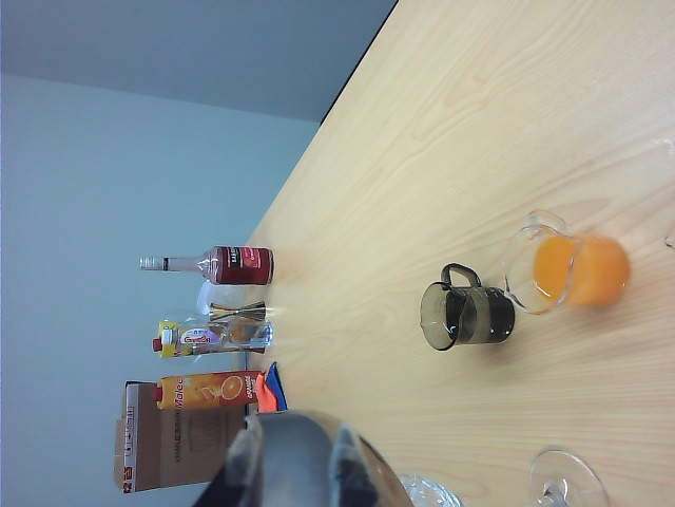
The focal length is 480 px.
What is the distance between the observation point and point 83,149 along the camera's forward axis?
232.5cm

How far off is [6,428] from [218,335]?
1331 millimetres

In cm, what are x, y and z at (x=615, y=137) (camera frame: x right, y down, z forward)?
(19.0, -8.0, 33.7)

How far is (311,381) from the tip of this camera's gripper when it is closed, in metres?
0.81

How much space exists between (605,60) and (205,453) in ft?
4.07

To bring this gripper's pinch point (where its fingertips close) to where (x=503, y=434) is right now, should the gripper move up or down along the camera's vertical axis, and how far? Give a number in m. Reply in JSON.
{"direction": "down", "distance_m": 0.125}

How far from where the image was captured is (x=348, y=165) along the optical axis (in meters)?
0.76

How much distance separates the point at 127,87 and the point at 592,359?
8.675 feet

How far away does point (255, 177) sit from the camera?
2.66 m

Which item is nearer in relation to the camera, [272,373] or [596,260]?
[596,260]

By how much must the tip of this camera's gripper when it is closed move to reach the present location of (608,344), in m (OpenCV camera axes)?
(0.194, 0.028, 0.242)

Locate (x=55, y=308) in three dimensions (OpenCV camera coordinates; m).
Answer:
(-1.221, 0.241, 2.042)

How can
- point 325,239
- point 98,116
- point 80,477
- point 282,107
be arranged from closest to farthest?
point 325,239, point 80,477, point 98,116, point 282,107

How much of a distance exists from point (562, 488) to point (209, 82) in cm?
255.2

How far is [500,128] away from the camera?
443mm

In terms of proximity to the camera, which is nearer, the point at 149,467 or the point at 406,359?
the point at 406,359

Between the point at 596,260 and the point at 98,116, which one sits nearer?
the point at 596,260

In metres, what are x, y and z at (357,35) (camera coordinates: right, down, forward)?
(0.065, -1.046, 2.328)

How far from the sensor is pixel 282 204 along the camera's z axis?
109.2 cm

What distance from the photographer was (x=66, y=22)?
80.76 inches

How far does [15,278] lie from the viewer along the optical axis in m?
2.02

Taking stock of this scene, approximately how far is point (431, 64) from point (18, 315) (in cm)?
208.3

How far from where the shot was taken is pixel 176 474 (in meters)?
1.20

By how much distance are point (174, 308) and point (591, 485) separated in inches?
83.88

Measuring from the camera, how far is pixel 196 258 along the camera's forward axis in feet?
3.62

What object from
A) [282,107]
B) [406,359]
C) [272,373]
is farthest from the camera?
[282,107]

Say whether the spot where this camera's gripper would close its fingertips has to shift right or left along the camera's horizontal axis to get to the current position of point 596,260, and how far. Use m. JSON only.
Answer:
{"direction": "right", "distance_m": 0.173}
